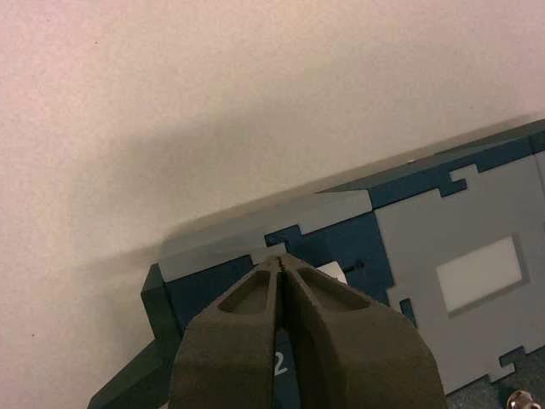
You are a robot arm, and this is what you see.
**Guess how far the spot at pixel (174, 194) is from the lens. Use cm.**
roughly 23.6 cm

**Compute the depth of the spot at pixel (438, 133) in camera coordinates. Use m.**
roughly 0.288 m

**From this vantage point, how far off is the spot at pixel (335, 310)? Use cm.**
roughly 9.0 cm

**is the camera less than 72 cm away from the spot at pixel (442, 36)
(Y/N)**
Y

